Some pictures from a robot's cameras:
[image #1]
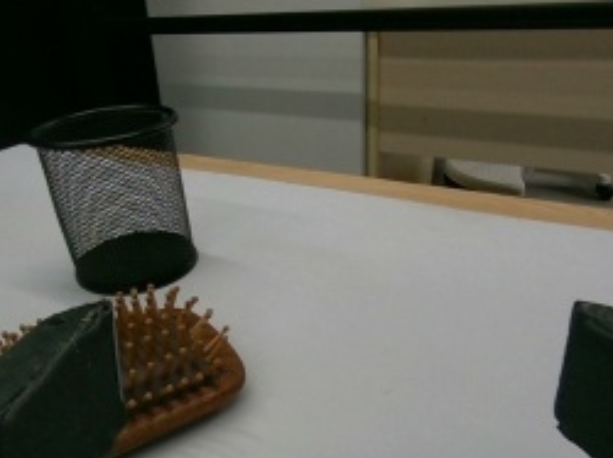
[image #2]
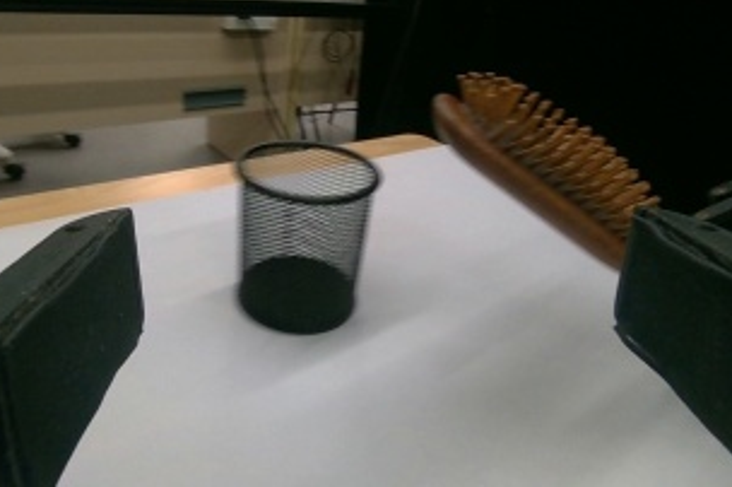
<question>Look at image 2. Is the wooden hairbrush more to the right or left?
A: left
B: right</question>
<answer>B: right</answer>
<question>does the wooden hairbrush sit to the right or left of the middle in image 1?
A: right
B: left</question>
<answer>B: left</answer>
